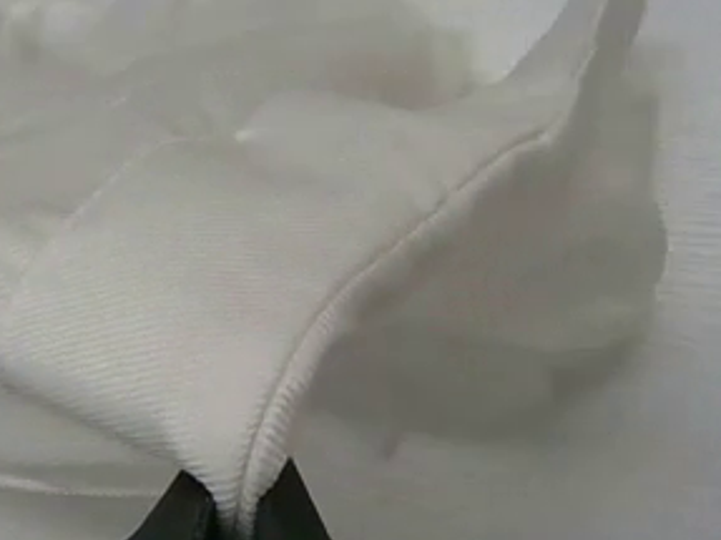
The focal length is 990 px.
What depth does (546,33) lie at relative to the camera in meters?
0.441

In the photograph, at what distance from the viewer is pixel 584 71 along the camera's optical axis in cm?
42.2

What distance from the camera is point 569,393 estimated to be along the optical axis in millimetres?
420

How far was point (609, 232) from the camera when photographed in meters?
0.415

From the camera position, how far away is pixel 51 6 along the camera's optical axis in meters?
0.497

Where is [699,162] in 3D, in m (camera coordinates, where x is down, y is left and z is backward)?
(-0.043, -0.139, -0.422)

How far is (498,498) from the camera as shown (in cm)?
42.1

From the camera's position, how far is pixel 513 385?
418 mm

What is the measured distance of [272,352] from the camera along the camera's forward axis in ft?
0.441

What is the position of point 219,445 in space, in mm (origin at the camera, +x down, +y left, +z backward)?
(23, 19, -127)

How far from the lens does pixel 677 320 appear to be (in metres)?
0.415

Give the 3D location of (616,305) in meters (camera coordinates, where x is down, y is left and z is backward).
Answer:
(0.015, -0.105, -0.416)

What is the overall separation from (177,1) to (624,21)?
0.206m

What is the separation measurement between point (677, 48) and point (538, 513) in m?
0.203
